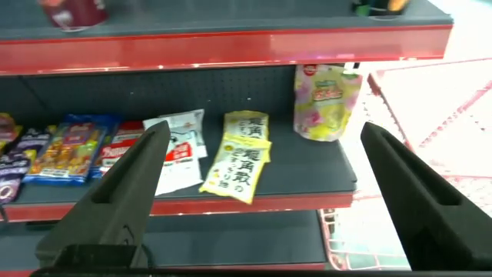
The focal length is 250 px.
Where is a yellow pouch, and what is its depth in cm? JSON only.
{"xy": [242, 154], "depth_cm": 67.5}
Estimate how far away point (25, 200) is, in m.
0.63
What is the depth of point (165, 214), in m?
0.63
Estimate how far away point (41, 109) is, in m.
0.77
